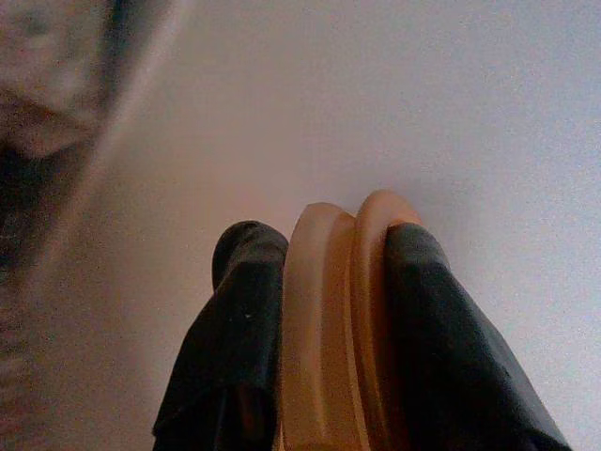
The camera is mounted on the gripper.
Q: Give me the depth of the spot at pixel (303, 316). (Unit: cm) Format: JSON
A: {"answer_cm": 7}
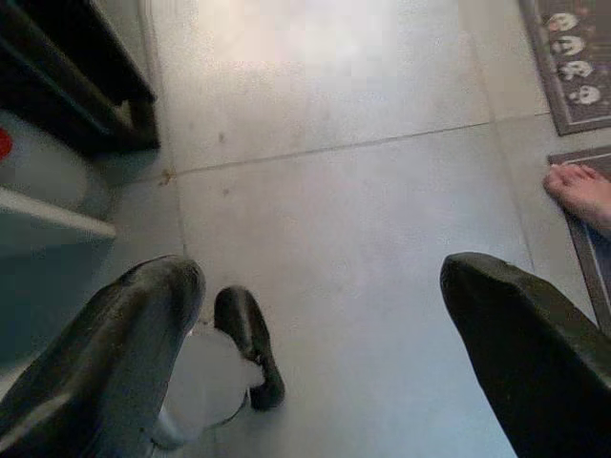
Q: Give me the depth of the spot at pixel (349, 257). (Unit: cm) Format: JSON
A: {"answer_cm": 64}
